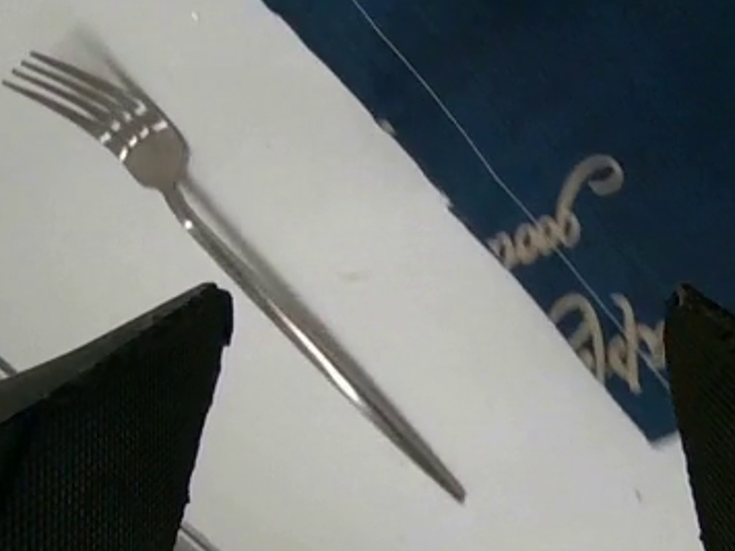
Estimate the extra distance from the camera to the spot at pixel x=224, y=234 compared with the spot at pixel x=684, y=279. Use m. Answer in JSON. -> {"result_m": 0.057}
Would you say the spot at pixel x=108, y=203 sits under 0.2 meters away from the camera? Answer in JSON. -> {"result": false}
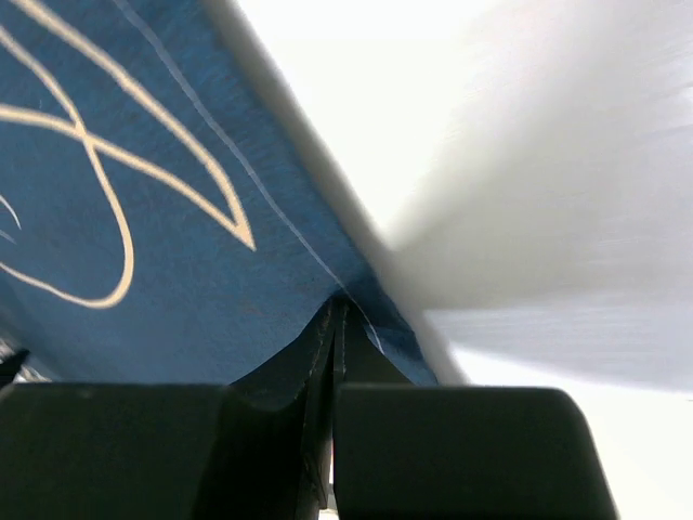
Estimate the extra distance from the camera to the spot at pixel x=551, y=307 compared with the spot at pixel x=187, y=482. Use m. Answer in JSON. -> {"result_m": 0.085}
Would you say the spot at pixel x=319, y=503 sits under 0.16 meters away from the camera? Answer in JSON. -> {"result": true}
